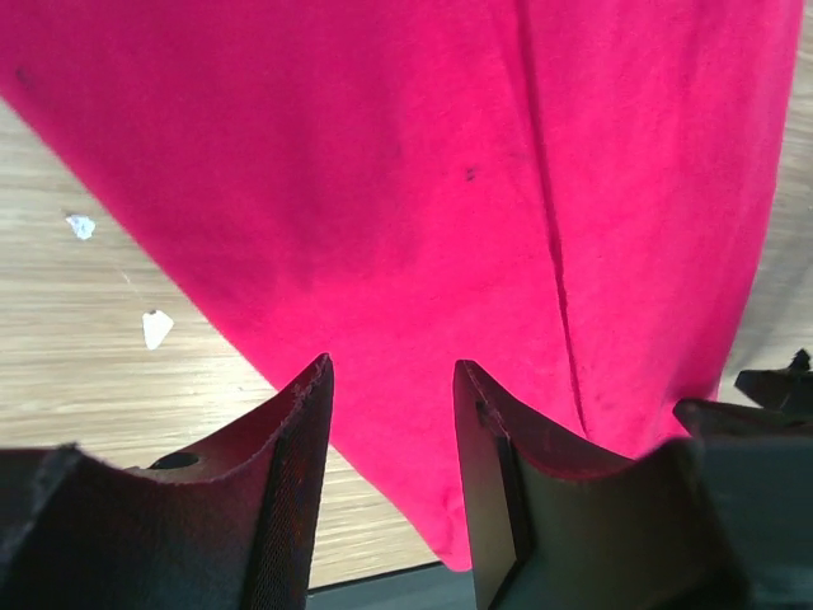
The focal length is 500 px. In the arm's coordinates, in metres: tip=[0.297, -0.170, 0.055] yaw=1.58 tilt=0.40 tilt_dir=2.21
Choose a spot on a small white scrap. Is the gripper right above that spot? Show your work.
Small white scrap: at (156, 323)
Where the gripper would land: (361, 294)
Gap right in the image ≈ -0.069 m
Gap up in the image ≈ 0.001 m
Image right, in the arm's axes = (cos(yaw), sin(yaw)) = (cos(1.58), sin(1.58)) = (-0.009, 1.000)
Image up, in the arm's axes = (-sin(yaw), cos(yaw)) = (-1.000, -0.009)
Move = gap right * image right + gap up * image up = -0.069 * (-0.009, 1.000) + 0.001 * (-1.000, -0.009) = (0.000, -0.069) m
Goal = tip + move = (0.297, -0.170) + (0.000, -0.069) = (0.297, -0.239) m
Length of the move = sqrt(0.000^2 + (-0.069)^2) = 0.069 m
Lined up (within 0.02 m)? 0.069 >= 0.02, so no
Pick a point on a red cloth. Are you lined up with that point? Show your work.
Red cloth: at (524, 187)
Where the gripper would land: (361, 294)
Gap right in the image ≈ 0.058 m
Gap up in the image ≈ 0.033 m
Image right, in the arm's axes = (cos(yaw), sin(yaw)) = (cos(1.58), sin(1.58)) = (-0.009, 1.000)
Image up, in the arm's axes = (-sin(yaw), cos(yaw)) = (-1.000, -0.009)
Move = gap right * image right + gap up * image up = 0.058 * (-0.009, 1.000) + 0.033 * (-1.000, -0.009) = (-0.034, 0.058) m
Goal = tip + move = (0.297, -0.170) + (-0.034, 0.058) = (0.263, -0.112) m
Length of the move = sqrt((-0.034)^2 + 0.058^2) = 0.067 m
Lined up (within 0.02 m)? 0.067 >= 0.02, so no
